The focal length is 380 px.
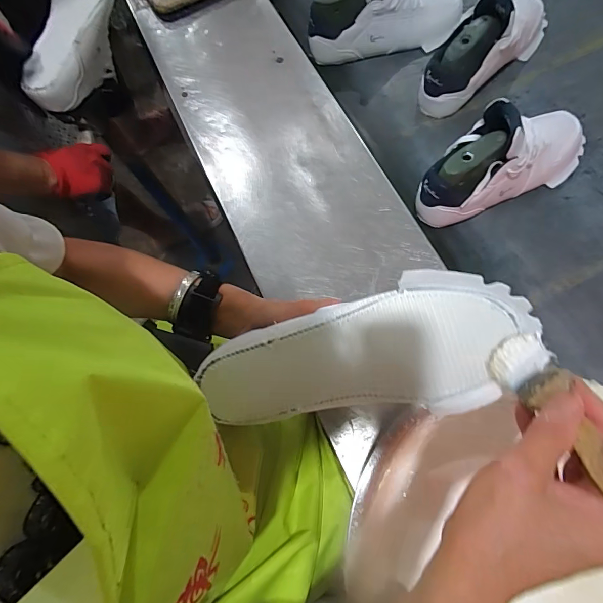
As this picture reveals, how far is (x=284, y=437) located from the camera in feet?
1.51

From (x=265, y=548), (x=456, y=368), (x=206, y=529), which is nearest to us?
(x=206, y=529)

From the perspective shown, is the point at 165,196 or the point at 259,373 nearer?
the point at 259,373

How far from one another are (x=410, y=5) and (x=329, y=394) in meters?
0.67

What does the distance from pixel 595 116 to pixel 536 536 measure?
673 millimetres

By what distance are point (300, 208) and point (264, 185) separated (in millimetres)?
69

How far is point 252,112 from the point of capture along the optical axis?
62.3cm

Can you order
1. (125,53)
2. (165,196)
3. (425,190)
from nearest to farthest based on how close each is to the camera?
(425,190)
(165,196)
(125,53)

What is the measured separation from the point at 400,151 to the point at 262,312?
15.64 inches

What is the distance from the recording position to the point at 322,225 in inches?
21.93

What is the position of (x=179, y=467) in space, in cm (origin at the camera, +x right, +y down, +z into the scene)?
(-6.6, 9.0, 21.4)

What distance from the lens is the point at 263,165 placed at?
1.945ft

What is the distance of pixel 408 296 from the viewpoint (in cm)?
29.9

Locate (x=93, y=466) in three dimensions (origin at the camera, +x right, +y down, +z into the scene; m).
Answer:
(-0.077, 0.061, 0.148)

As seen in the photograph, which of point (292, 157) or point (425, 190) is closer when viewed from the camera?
point (425, 190)

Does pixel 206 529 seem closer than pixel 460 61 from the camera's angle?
Yes

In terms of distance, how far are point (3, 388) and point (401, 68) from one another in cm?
73.6

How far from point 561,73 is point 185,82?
640 millimetres

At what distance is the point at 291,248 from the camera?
549 millimetres

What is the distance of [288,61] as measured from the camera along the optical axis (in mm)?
653

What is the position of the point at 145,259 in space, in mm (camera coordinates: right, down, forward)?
(-164, -46, 410)

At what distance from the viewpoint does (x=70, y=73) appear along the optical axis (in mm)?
598

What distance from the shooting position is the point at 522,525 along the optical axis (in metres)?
0.19
